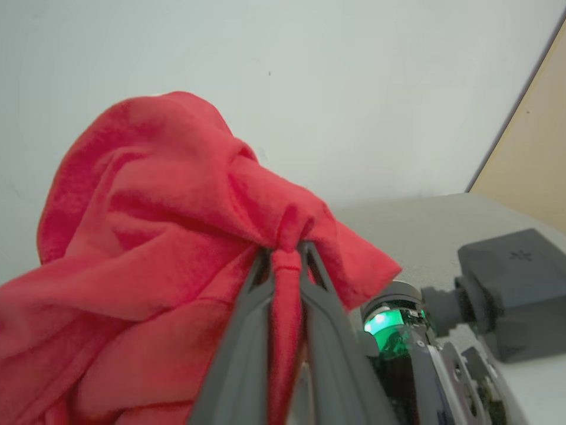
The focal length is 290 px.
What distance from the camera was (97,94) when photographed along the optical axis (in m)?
0.43

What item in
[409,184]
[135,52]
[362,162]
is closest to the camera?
[135,52]

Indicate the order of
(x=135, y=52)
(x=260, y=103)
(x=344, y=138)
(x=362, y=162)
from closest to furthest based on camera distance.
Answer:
(x=135, y=52), (x=260, y=103), (x=344, y=138), (x=362, y=162)

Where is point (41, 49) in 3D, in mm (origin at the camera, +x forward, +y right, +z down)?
(365, -316, -214)

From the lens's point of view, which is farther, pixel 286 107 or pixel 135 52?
pixel 286 107

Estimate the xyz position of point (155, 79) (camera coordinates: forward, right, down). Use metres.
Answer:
(0.466, -0.206, -0.214)

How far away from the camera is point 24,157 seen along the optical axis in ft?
1.33

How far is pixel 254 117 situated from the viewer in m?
0.61

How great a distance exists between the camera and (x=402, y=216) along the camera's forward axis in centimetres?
79.8

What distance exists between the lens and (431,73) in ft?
2.75

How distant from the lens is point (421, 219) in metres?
0.81

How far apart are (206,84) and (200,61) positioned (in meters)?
0.04

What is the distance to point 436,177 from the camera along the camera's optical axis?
1.14m

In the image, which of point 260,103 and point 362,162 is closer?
point 260,103

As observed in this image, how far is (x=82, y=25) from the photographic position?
381mm

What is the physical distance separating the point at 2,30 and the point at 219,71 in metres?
0.30

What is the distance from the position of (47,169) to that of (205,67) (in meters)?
0.30

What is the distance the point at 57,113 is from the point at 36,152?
6.6 cm

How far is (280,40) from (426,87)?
0.53m

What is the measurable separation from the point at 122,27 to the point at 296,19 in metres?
0.32

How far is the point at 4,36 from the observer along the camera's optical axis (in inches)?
13.30

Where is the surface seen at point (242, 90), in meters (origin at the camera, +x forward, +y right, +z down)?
(0.568, -0.078, -0.239)

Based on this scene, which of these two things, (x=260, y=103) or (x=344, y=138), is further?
(x=344, y=138)
